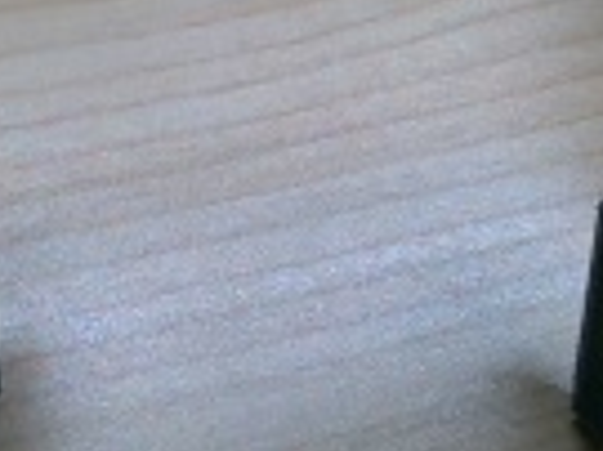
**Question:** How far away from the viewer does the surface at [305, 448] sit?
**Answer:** Its depth is about 108 mm.

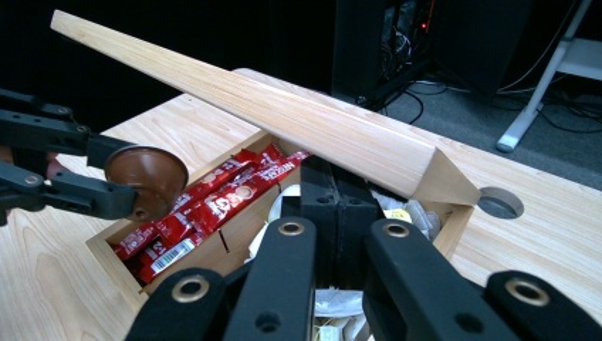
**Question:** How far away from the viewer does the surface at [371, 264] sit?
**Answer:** Its depth is about 74 mm.

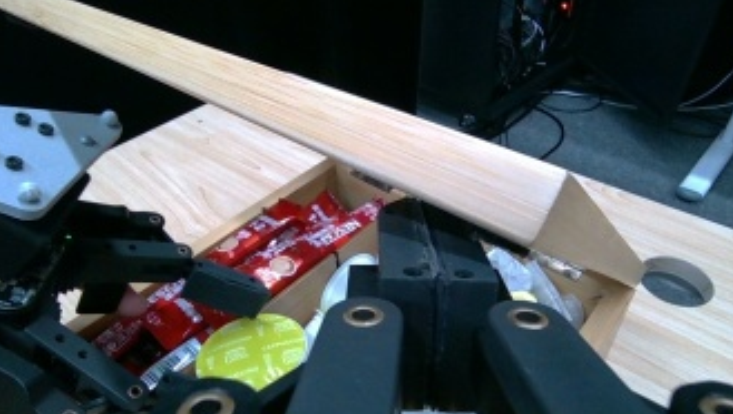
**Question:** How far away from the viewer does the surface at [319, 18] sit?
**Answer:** Its depth is about 1252 mm.

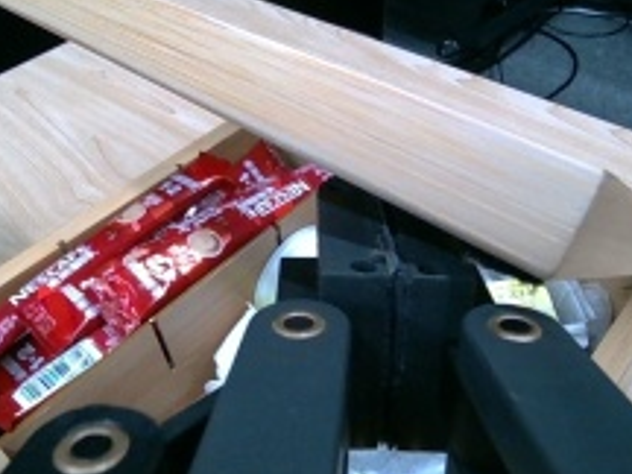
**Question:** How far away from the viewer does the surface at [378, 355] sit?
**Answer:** Its depth is about 85 mm.

